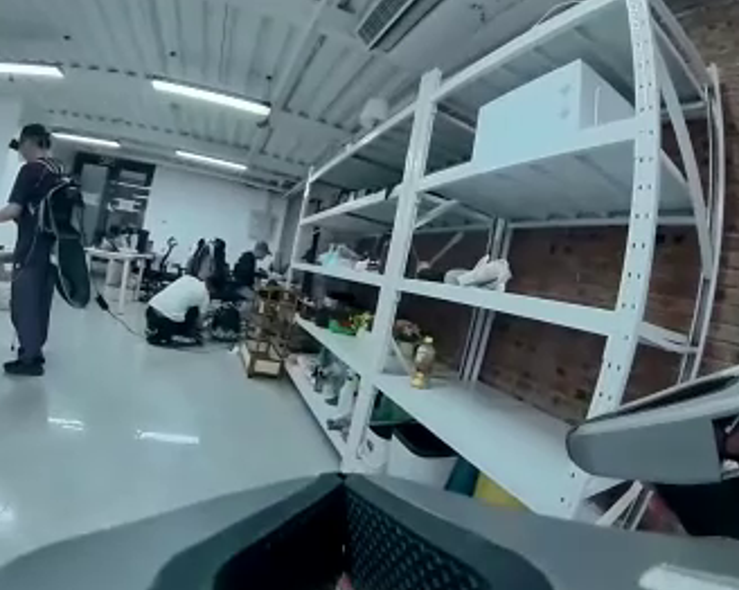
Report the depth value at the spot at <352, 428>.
1.49 m

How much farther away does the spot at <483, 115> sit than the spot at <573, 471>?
0.54 m

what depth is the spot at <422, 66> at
2.18 m

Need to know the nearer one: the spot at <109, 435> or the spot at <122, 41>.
the spot at <109, 435>

